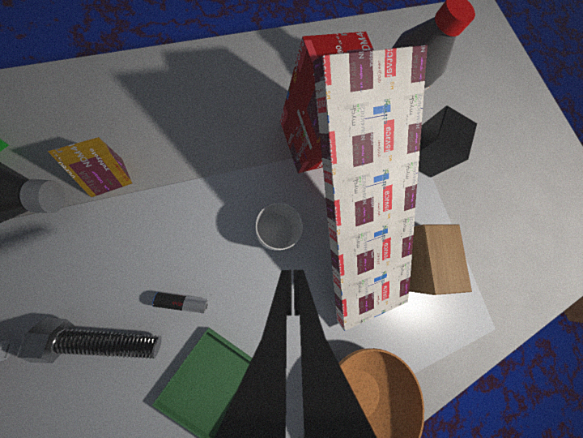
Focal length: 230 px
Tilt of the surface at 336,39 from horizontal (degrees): 0
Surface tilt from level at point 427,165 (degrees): 90
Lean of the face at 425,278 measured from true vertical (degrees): 0
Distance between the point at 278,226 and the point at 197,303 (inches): 4.7
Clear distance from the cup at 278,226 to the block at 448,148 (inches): 7.5
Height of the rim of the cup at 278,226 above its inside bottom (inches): 1.4
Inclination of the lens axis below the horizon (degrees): 73
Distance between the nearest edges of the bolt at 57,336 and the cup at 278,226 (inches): 5.1
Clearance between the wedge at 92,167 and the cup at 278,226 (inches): 5.7
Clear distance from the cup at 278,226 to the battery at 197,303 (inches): 3.1
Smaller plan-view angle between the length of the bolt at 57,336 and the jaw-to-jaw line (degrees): 8
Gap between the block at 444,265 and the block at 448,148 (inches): 3.1
